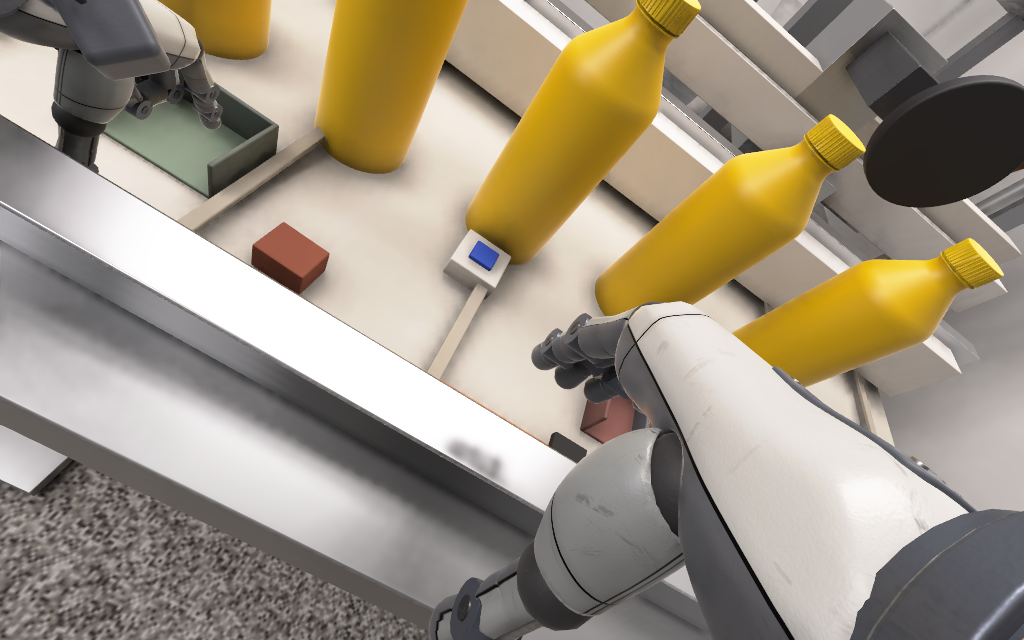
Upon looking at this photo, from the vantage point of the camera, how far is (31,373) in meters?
0.20

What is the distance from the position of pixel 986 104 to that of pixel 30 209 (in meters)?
0.75

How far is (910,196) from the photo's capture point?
516mm

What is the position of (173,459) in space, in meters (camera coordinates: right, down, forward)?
(-0.164, 0.068, 0.213)

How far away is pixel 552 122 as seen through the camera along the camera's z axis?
0.42m

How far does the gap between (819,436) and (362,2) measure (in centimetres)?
46.3

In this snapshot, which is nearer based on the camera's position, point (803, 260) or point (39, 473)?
point (803, 260)

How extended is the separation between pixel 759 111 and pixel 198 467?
880 millimetres

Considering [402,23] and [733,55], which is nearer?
[402,23]

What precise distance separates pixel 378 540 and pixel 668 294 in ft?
1.40

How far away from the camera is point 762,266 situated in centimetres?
77.9

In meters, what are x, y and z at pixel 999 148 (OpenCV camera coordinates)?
(0.509, -0.179, 0.460)

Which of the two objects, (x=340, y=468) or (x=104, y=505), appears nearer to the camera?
(x=340, y=468)

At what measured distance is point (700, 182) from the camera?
71.1cm

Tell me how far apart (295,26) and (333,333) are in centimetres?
56.5

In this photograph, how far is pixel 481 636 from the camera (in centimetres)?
12.5

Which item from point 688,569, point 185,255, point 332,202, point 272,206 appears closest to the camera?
point 688,569

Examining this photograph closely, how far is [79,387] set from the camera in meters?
0.21

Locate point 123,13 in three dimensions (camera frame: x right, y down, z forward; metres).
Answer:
(-0.127, -0.101, 0.144)

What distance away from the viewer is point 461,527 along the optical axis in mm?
263

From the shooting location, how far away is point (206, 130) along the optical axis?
0.44m

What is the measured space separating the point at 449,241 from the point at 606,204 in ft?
1.12

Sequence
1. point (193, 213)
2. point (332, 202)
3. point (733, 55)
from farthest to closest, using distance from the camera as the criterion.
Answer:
point (733, 55), point (332, 202), point (193, 213)
